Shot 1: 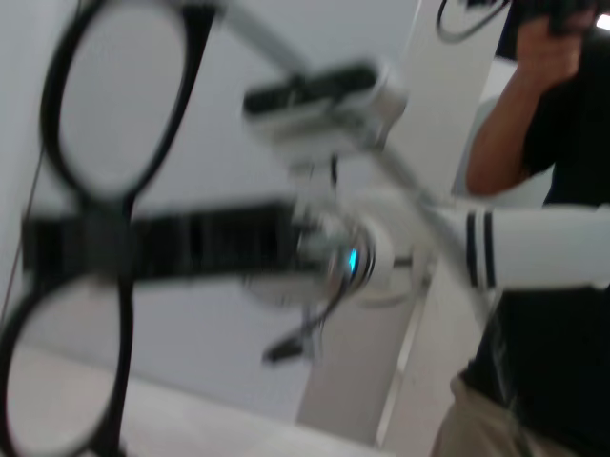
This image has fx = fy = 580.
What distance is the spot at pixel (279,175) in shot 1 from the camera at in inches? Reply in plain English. Roughly 27.6 inches.
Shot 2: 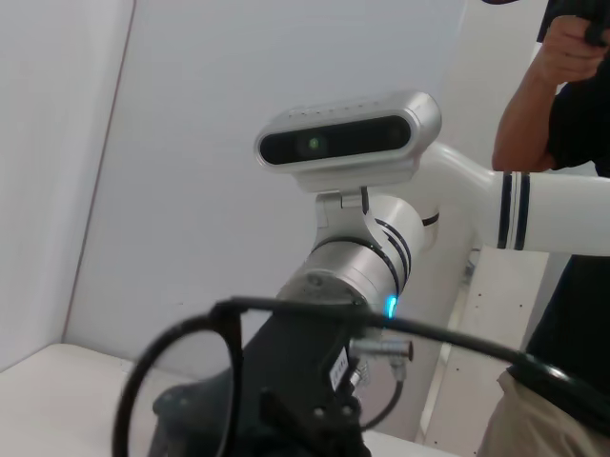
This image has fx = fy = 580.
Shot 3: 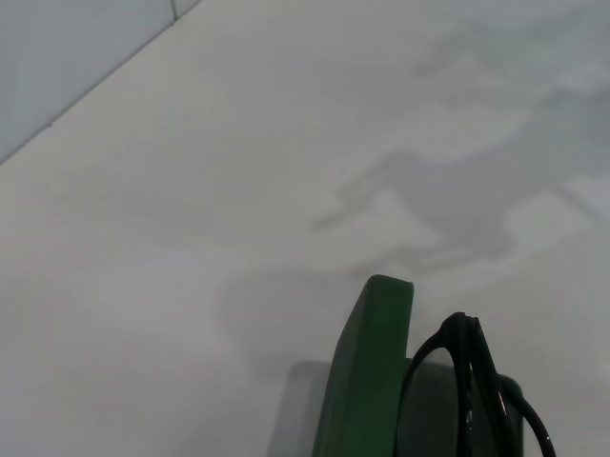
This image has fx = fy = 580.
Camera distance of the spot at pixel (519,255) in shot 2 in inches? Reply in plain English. Depth: 64.6 inches.
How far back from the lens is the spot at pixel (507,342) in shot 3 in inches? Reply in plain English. Estimated at 11.1 inches.
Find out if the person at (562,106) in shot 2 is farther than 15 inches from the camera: Yes.
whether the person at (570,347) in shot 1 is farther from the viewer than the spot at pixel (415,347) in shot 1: No.
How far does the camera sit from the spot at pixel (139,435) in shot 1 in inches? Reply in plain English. It's about 22.8 inches away.
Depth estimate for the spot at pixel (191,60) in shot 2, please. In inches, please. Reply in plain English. Somewhere near 28.4 inches.
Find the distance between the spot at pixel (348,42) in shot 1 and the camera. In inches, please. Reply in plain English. Around 27.2 inches.
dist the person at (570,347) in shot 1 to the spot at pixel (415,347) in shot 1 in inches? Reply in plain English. It comes to 36.0 inches.
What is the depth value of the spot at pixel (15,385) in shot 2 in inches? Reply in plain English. It's 24.3 inches away.
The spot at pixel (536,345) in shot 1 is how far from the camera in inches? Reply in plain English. Roughly 31.5 inches.
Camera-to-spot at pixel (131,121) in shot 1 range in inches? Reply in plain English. I'd say 27.9 inches.
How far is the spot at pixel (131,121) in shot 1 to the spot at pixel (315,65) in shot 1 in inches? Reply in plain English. approx 9.2 inches
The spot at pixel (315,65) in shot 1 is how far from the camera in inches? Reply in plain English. 27.3 inches from the camera.
